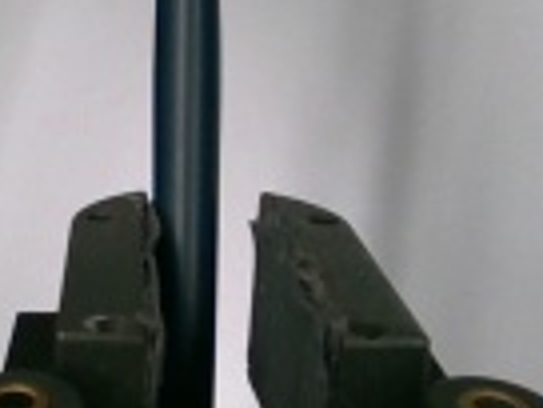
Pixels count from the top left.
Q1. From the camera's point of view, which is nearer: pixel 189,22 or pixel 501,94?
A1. Pixel 189,22 is nearer the lens.

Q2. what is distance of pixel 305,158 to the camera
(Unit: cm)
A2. Around 25.5 centimetres.

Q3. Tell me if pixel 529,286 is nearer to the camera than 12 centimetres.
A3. no

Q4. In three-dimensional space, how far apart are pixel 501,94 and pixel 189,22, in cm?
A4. About 19.3 centimetres.

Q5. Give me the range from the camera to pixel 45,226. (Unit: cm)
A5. Close to 23.6 centimetres.

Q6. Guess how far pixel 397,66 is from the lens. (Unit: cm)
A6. Pixel 397,66 sits about 26.9 centimetres away.

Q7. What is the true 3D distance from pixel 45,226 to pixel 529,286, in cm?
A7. approx 13.2 centimetres

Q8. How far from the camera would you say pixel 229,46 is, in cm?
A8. Somewhere near 26.4 centimetres.

